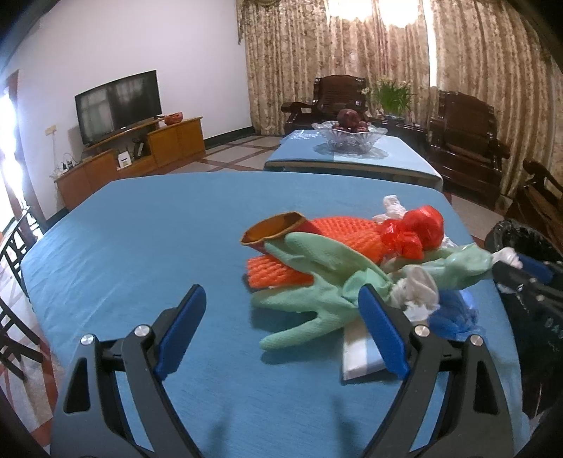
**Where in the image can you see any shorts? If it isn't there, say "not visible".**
not visible

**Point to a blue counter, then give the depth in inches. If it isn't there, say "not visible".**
(141, 229), 15.0 inches

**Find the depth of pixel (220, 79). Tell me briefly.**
Estimated at 111.9 inches.

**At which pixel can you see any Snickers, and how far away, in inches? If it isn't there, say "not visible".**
not visible

